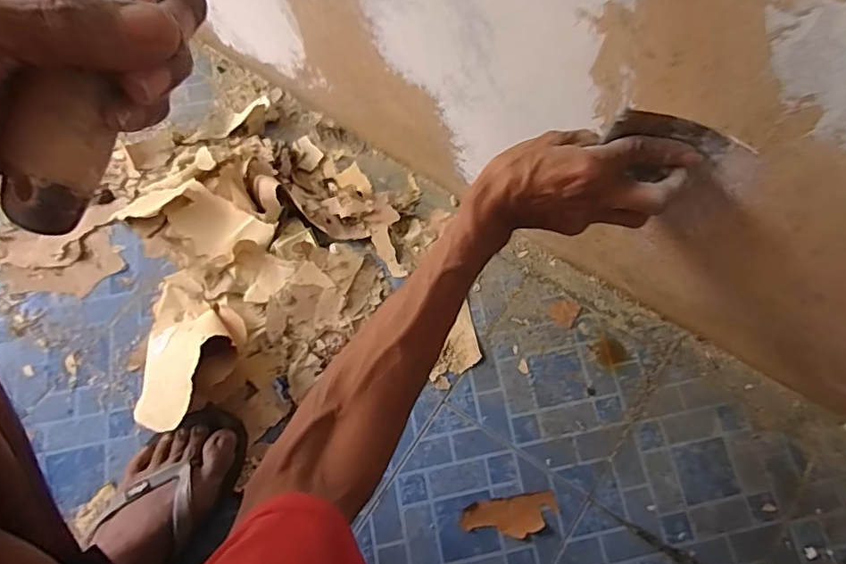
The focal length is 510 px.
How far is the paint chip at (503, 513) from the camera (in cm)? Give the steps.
Edge pixels: (460, 525), (557, 510)
True span ~ 11.1 cm
Span in the image = sqrt((557 - 460)**2 + (525 - 510)**2) = 98 px
Distance = focal length * true span / span in the image = 510 * 11.1 / 98 = 57.8 cm
